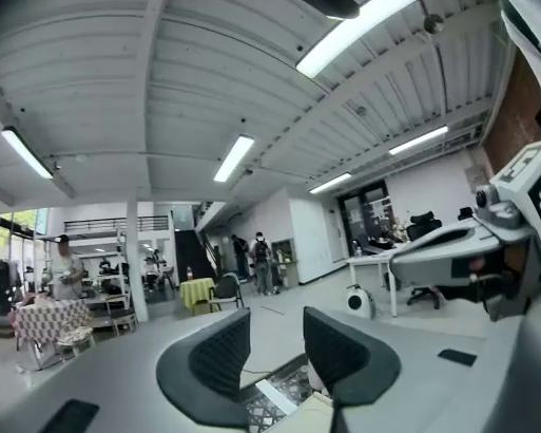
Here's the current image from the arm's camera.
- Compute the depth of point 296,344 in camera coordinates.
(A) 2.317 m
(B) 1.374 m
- (B)
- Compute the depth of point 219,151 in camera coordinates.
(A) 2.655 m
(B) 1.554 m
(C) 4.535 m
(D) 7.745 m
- (A)
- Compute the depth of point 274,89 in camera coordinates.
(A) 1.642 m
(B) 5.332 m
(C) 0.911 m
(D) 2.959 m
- (A)
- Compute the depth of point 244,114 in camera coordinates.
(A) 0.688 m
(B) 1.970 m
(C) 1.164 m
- (B)
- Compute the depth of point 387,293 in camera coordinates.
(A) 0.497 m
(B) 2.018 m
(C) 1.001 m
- (B)
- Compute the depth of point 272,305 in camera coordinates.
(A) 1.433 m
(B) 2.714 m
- (B)
